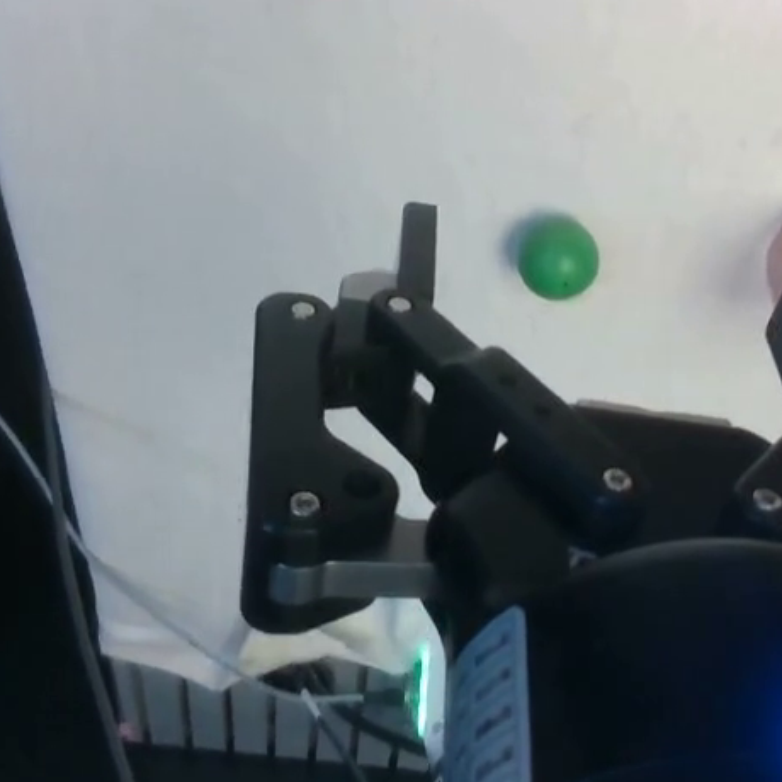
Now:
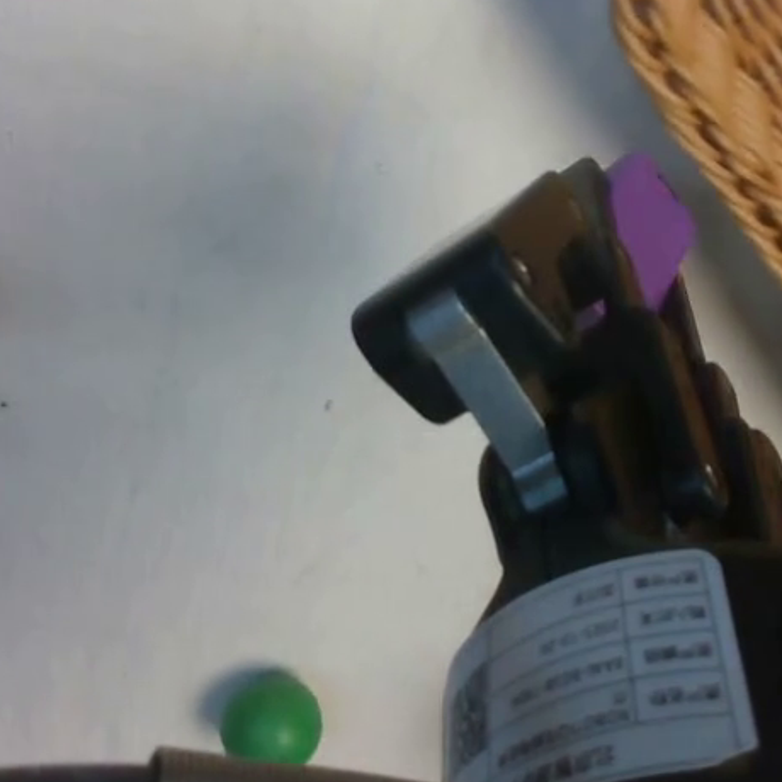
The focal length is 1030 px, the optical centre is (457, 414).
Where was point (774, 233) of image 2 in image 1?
out of view
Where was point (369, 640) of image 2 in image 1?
[640, 190]
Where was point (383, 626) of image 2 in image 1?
[651, 177]
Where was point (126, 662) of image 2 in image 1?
[442, 205]
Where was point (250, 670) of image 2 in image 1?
[540, 216]
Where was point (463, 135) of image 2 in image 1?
out of view
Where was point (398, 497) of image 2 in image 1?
[658, 45]
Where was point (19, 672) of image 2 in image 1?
[365, 211]
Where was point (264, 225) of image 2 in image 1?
out of view
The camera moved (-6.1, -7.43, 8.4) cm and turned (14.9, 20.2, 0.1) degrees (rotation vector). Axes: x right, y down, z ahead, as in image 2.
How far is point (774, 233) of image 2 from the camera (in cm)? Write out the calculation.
Same point in image 1: out of view, so can't triangulate
Depth by eye ≈ 33.2 cm
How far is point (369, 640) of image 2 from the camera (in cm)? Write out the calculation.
Same point in image 1: (640, 190)
Lens distortion: small
Corrected for the turn = (640, 190) rotated by (-14.9, -20.2, -0.1) degrees = (271, 464)
Shift in y = 464 - 640 = -176 px
Pixels from centre = 464 - 414 = 50 px
Depth = (focal length · move down - pixels from centre · move ahead) / shift = (1030 · (-7.43) - 50 · 8.4) / (-176) = (-7652.9 - 420) / (-176) = -8072.9 / (-176) = 45.9 cm
